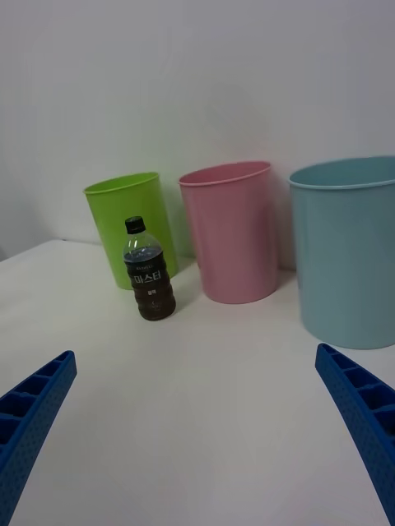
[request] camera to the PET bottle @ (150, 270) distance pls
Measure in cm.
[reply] Roughly 53.5 cm.
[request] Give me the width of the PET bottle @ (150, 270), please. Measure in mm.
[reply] I'd put it at 65 mm.
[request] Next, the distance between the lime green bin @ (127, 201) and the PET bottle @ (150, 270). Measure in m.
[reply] Around 0.162 m, point to point.
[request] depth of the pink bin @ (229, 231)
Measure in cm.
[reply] Approximately 51.6 cm.
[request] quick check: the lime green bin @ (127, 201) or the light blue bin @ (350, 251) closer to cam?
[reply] The light blue bin, by the look of it.
